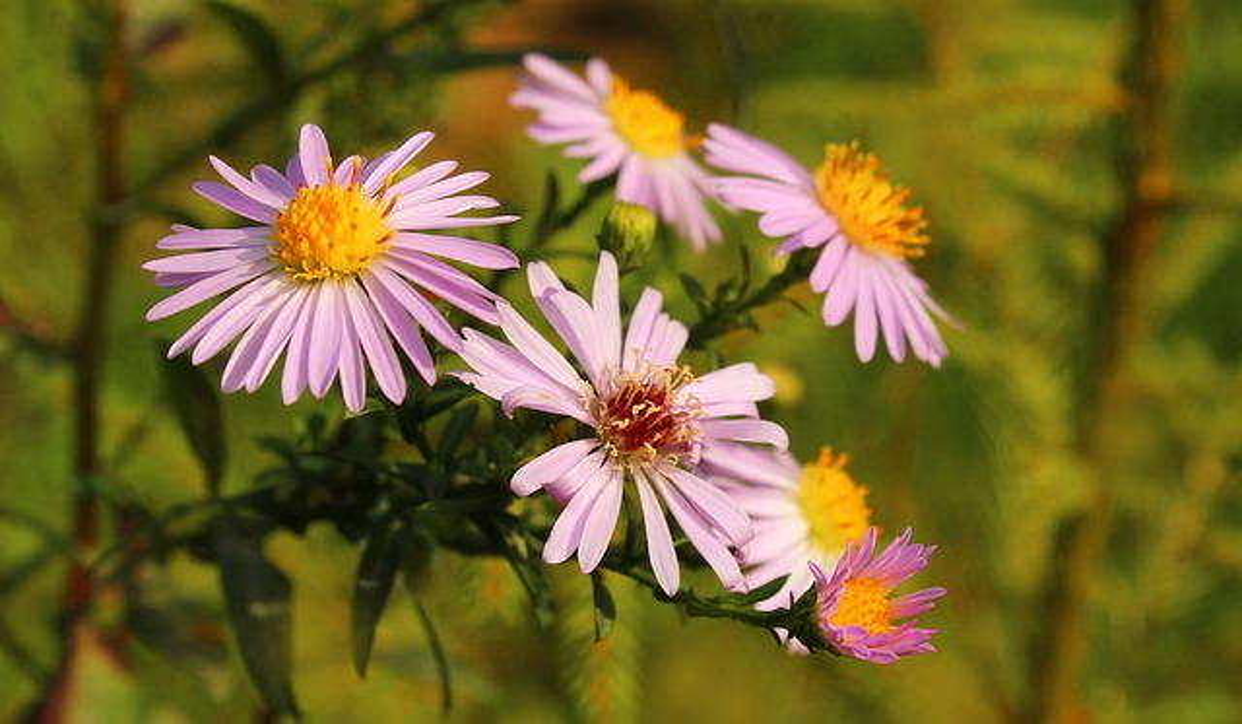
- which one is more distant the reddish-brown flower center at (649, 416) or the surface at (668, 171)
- the surface at (668, 171)
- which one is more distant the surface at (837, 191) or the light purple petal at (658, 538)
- the surface at (837, 191)
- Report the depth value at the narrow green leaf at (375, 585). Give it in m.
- About 0.205 meters.
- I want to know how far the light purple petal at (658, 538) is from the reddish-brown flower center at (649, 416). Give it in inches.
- approx 0.5 inches
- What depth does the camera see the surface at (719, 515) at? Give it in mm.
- Depth: 187 millimeters.
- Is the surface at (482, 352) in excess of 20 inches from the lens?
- no
